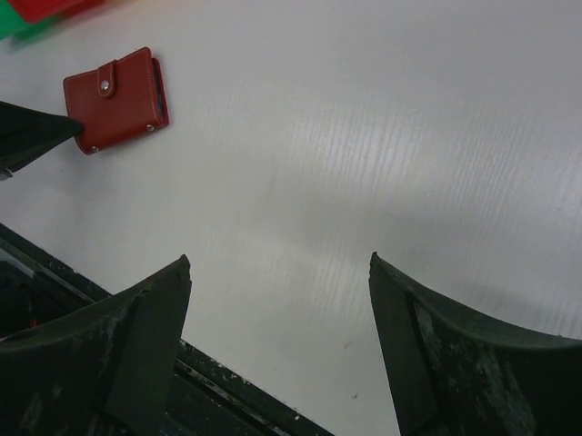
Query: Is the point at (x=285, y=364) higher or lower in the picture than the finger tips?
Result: Lower
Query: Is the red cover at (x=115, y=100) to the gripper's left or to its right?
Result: Left
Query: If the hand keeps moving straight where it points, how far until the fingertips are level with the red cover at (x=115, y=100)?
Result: Roughly 23.9 cm
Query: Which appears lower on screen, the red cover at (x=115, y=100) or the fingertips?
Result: The fingertips
